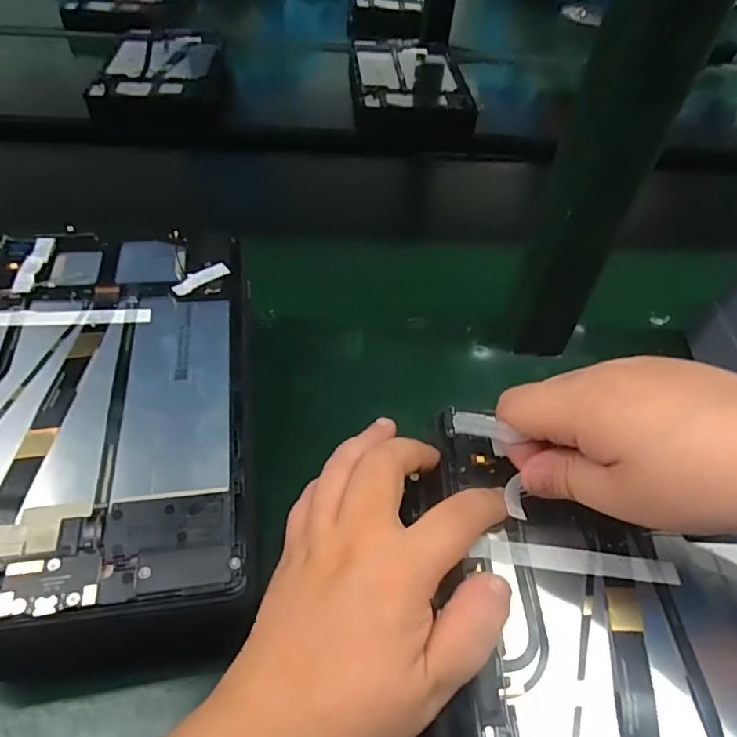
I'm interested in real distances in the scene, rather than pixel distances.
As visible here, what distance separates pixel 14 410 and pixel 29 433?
0.057ft

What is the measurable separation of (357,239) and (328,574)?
1.627ft

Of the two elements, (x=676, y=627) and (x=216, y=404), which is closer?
(x=676, y=627)

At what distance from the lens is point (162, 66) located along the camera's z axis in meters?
0.730

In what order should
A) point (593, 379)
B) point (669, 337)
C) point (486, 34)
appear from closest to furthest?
point (593, 379), point (669, 337), point (486, 34)

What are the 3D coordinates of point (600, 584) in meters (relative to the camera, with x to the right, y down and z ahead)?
(0.097, 0.091, 0.227)

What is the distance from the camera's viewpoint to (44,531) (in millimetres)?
225

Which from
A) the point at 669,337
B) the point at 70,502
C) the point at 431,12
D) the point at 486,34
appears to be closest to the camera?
the point at 70,502

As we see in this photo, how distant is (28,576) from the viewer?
0.213 m

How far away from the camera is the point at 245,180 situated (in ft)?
1.939

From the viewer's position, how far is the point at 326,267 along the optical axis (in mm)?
628

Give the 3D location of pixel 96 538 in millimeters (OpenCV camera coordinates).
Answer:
(-113, 71, 225)

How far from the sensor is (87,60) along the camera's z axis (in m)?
0.870

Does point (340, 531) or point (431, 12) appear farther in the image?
point (431, 12)

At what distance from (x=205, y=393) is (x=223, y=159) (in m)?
0.393

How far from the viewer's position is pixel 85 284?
0.322m

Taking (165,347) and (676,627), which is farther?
(165,347)

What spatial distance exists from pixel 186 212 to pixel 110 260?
226 millimetres

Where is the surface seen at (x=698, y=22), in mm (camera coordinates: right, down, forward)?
(152, -159, 248)

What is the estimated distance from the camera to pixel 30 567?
0.705 feet

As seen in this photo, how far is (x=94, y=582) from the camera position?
21.4 centimetres

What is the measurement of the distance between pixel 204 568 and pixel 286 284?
1.377 feet

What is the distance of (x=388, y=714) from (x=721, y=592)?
184 mm
